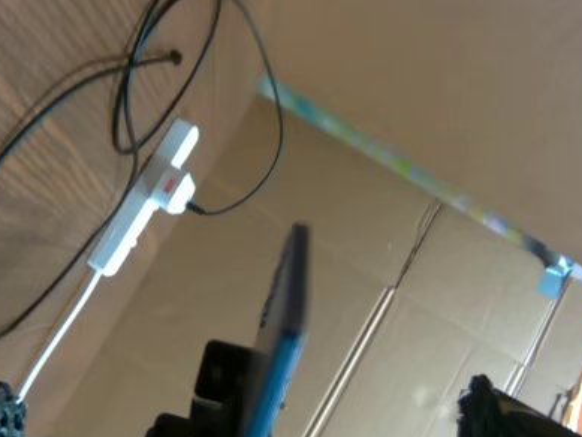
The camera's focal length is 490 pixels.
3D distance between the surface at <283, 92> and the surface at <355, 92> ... 20.0 cm
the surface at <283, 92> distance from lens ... 103.2 cm
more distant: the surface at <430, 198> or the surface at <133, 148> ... the surface at <430, 198>
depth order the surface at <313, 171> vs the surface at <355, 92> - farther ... the surface at <313, 171>
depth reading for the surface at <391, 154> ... 103.4 cm
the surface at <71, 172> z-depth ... 37.9 cm
